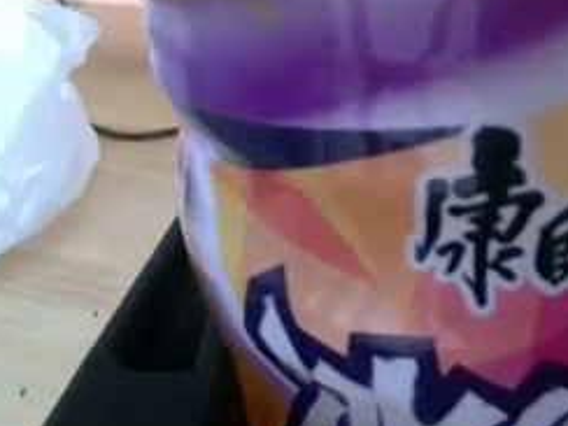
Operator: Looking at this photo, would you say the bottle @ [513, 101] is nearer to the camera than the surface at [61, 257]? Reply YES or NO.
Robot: YES
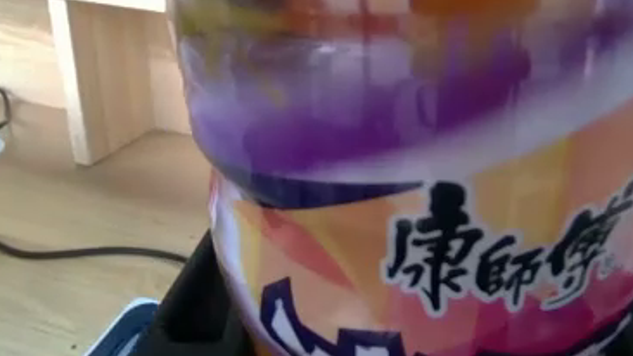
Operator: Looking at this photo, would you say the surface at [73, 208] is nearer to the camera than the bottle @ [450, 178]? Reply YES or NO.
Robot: NO
